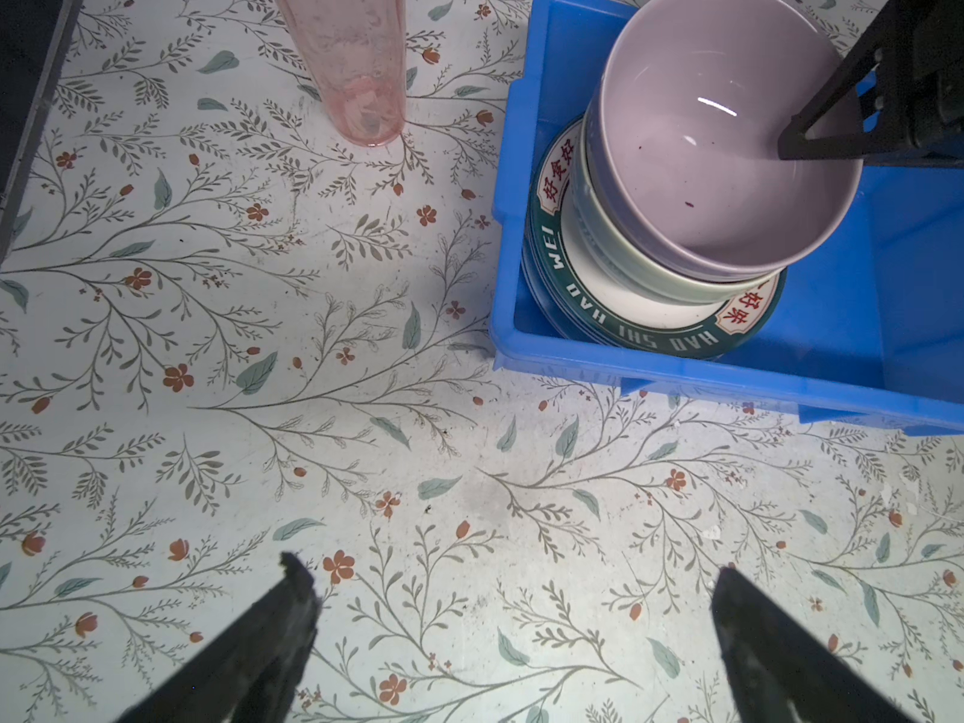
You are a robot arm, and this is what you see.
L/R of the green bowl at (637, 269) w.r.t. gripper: Right.
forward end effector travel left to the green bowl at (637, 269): 16.5 cm.
